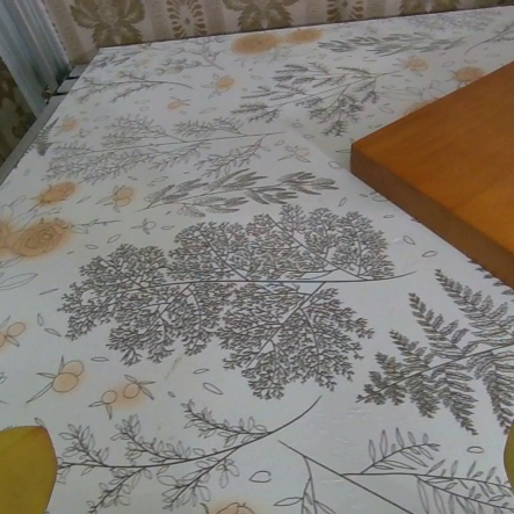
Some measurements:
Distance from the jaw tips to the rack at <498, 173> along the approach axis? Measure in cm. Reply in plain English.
Depth-wise, along the approach, the rack at <498, 173> lies in front of the fingers by 14.0 cm.
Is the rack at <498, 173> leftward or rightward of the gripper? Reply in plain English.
With the gripper as reference, the rack at <498, 173> sits to the right.
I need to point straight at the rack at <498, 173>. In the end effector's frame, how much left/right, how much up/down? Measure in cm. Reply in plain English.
The alignment correction needed for the rack at <498, 173> in the gripper's frame is 10.4 cm to the right and 2.5 cm up.
